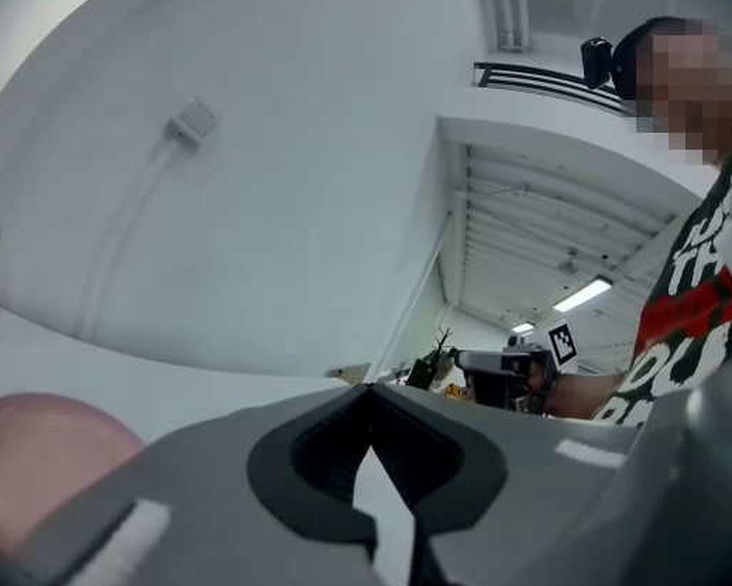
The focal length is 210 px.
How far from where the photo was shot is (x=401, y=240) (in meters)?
1.326

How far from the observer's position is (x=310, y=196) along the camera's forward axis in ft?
2.069

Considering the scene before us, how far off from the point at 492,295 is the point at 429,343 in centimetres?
180.1

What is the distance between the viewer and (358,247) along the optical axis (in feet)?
3.167

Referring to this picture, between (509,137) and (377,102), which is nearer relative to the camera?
(377,102)

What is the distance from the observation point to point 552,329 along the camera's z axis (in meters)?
0.252

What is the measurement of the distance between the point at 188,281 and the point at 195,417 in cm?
30.2

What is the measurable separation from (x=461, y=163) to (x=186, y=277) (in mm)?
1879

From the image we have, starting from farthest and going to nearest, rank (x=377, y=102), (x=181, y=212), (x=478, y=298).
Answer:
(x=478, y=298) > (x=377, y=102) > (x=181, y=212)

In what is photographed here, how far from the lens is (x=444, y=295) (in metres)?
4.805

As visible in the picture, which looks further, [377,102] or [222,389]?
[377,102]

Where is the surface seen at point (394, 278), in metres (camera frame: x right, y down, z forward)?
(0.198, -0.099, 1.480)

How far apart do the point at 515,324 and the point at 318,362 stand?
16.759ft

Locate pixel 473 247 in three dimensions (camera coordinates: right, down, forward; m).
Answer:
(1.523, -0.635, 2.785)

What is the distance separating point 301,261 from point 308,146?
0.370 meters

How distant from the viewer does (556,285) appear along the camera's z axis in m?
2.395

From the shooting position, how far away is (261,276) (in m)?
0.598

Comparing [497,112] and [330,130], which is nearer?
[330,130]

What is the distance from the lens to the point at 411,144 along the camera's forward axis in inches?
38.28

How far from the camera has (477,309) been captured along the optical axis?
5020mm

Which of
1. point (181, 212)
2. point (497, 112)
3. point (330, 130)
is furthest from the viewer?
point (497, 112)

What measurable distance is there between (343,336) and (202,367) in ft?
2.460

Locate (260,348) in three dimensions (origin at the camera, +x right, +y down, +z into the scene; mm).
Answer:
(-367, 193, 691)
